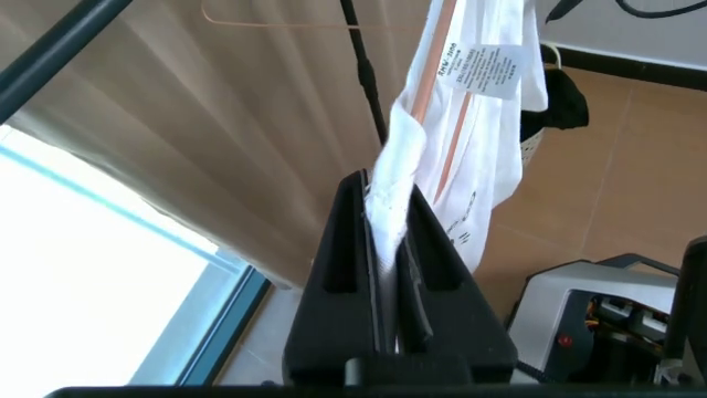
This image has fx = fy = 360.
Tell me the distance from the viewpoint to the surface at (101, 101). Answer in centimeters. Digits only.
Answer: 50.3
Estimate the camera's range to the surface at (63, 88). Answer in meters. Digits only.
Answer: 0.457
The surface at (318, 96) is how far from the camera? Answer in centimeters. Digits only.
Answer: 94.3
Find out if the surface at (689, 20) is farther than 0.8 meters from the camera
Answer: yes
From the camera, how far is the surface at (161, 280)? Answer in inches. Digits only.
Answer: 43.6
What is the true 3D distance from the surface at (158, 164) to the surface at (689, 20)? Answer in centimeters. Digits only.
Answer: 163.6
